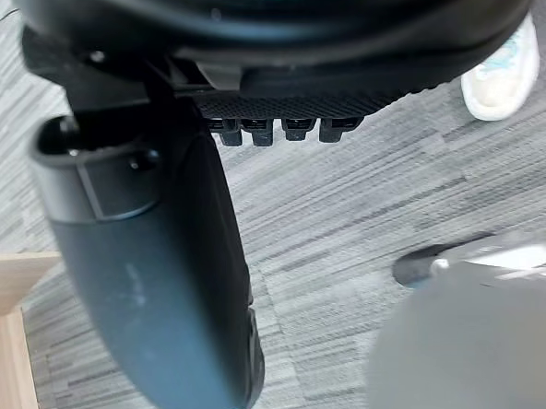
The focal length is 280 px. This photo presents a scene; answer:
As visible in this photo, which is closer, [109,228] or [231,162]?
[109,228]

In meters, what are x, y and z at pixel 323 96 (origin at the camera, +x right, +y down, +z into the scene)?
(0.012, -0.026, 0.066)

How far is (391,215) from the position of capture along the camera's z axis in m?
0.54

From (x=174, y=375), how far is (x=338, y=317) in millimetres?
575

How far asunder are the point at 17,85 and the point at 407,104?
1632 millimetres

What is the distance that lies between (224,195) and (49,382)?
1406 mm

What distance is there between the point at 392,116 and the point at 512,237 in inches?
11.79

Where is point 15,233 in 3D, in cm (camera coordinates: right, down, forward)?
(-106.4, 12.0, 118.8)

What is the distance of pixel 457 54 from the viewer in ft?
0.17

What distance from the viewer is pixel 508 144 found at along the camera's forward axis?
45.7 centimetres

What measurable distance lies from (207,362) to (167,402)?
0.02 meters

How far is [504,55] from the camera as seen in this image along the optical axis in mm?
411

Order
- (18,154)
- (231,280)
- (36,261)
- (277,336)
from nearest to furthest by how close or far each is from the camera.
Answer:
(231,280) < (277,336) < (36,261) < (18,154)

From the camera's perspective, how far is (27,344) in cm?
108.5

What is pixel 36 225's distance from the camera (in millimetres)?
1115

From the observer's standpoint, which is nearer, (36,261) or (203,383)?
(203,383)

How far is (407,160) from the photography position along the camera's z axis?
1.744 ft

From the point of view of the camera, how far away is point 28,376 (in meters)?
1.03

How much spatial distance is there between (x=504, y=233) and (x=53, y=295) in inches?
53.44

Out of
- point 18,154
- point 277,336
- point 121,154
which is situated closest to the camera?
point 121,154

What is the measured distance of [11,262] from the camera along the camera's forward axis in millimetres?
815

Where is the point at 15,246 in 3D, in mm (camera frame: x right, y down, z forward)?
(-1059, 172, 1182)

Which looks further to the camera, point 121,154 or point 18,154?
point 18,154
